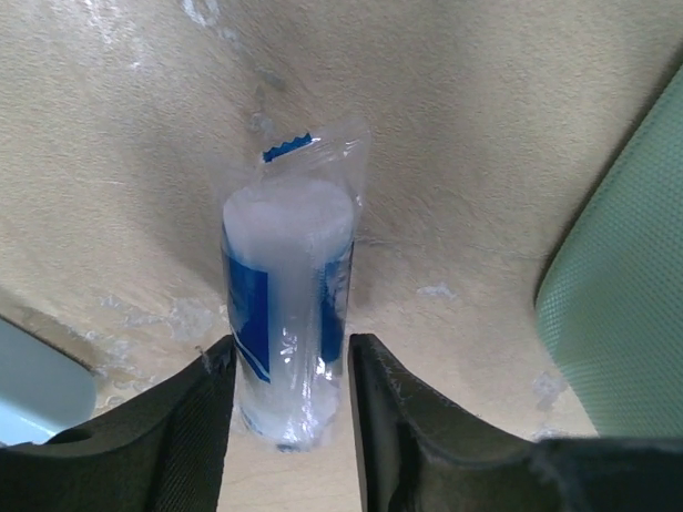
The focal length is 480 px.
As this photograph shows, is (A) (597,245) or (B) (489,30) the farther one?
(A) (597,245)

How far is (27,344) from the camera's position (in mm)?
148

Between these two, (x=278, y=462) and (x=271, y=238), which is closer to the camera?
(x=271, y=238)

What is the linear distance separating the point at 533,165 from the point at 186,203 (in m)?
0.095

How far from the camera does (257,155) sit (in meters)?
0.124

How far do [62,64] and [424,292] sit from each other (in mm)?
117

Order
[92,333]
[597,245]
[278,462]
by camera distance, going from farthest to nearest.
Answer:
[278,462], [92,333], [597,245]

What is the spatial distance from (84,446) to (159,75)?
82 millimetres

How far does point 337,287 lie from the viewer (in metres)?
0.122

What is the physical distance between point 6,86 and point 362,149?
0.282ft

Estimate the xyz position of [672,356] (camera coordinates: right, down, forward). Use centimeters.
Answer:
(7.2, 2.2, 10.4)

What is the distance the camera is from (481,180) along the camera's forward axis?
133 millimetres

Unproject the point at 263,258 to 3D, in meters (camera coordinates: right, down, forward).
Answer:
(-0.018, 0.001, 0.109)

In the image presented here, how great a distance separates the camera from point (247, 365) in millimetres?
132

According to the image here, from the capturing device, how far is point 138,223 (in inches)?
5.21

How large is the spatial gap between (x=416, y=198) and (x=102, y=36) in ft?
0.284

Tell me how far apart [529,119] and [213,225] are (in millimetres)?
89

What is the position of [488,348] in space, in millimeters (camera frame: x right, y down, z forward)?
(53, 34, 174)

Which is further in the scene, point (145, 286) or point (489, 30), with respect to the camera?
point (145, 286)

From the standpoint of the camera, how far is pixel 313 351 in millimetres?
129

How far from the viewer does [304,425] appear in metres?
0.143

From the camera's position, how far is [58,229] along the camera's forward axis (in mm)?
132

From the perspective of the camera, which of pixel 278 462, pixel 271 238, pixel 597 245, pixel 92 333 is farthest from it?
pixel 278 462
